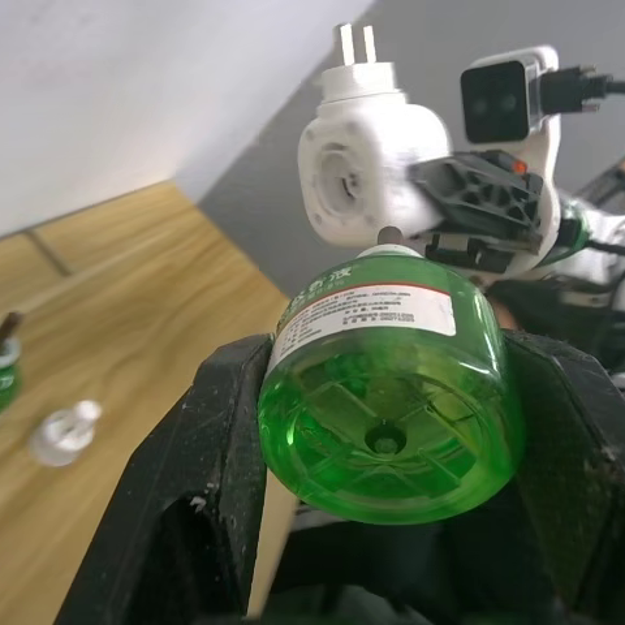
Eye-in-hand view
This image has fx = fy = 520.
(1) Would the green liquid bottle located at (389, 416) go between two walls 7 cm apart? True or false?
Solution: True.
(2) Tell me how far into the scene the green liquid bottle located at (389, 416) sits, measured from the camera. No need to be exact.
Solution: 8 cm.
